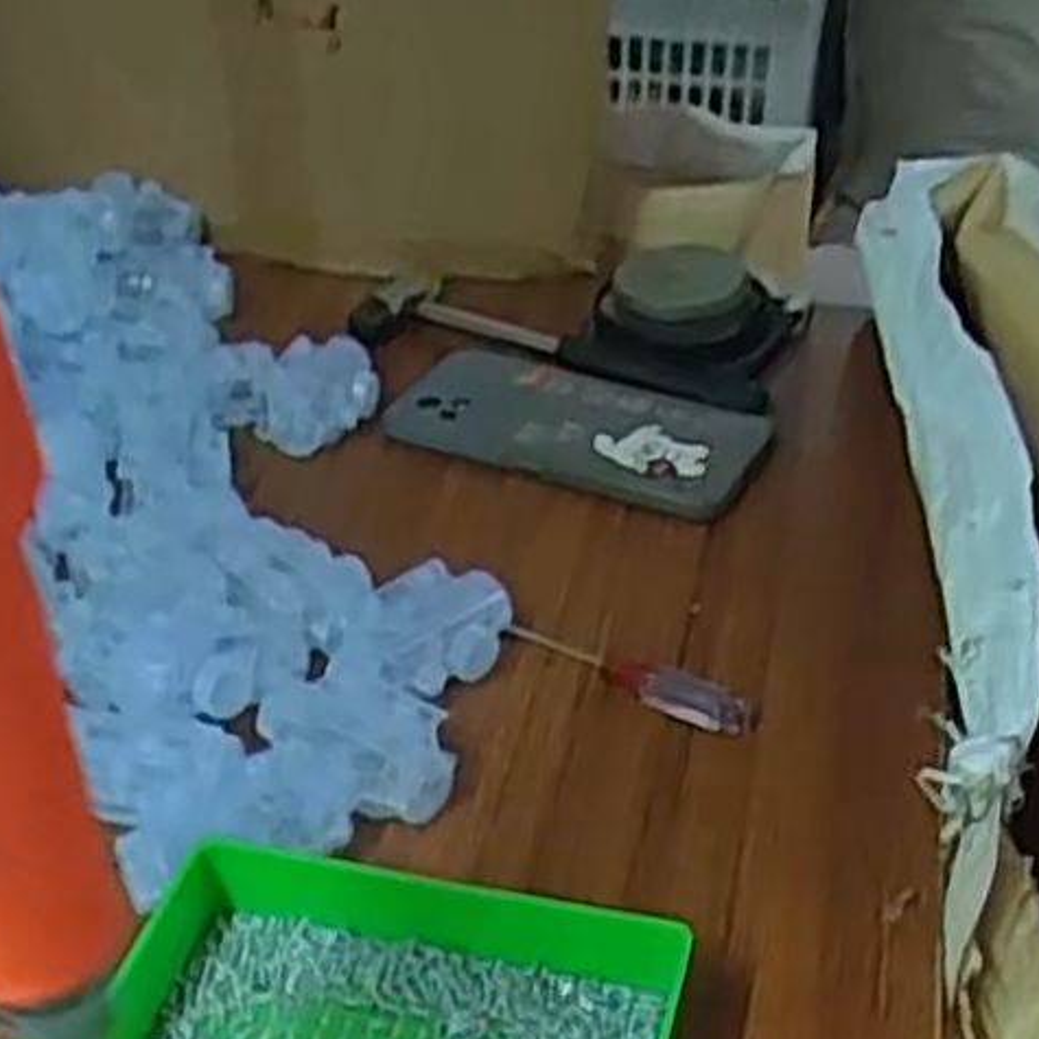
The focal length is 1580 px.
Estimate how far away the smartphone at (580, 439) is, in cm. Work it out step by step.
Edge pixels: (405, 391), (752, 474)
Real size across the line of sight ≈ 16.1 cm
Size in pixels = √((752 - 405)² + (474 - 391)²) = 357 px
Depth = focal length × real size / size in pixels = 1580 × 16.1 / 357 = 71.3 cm
